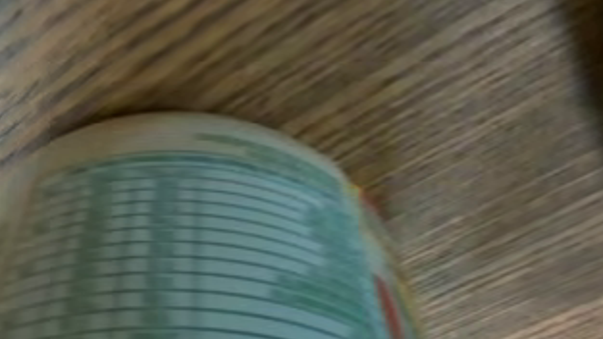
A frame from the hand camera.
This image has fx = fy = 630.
Estimate the camera's range to the spot at (505, 91).
92 millimeters
Estimate the camera's range to the container seen at (178, 316).
58 millimeters
Camera distance of the spot at (550, 104)?
94 millimeters
Let me know the depth of the spot at (157, 101).
86 millimeters
What's the distance from my viewpoint to the spot at (193, 83)?
85 millimeters
Can you tell me which is farther away, the spot at (172, 130) or the spot at (590, 241)?
The spot at (590, 241)
